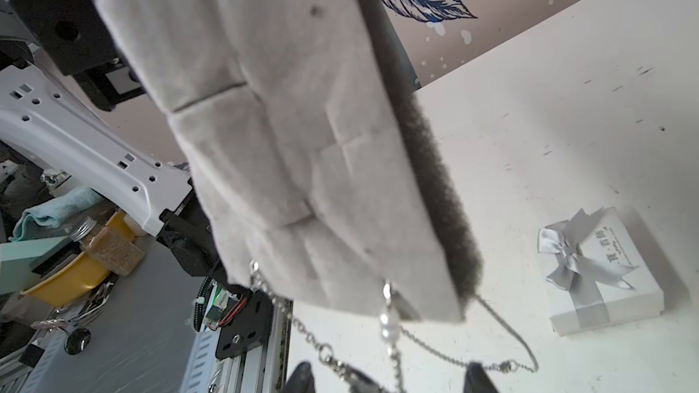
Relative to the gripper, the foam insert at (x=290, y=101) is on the left.
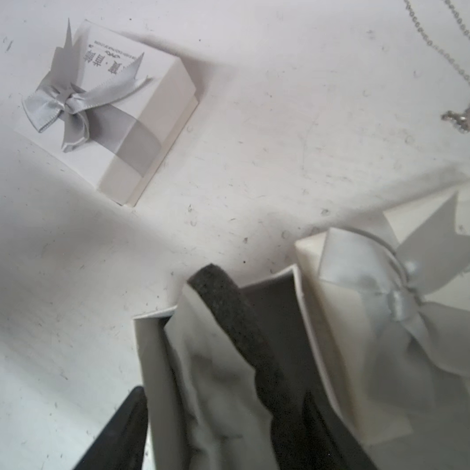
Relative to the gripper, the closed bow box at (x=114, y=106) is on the left.
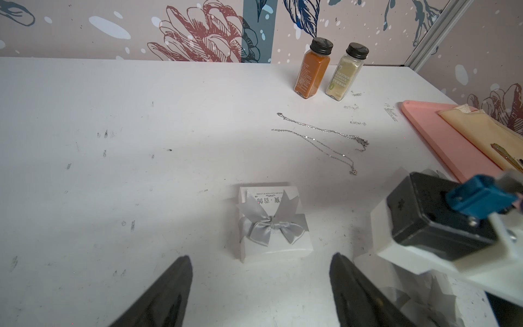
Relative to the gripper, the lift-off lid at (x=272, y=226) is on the right.
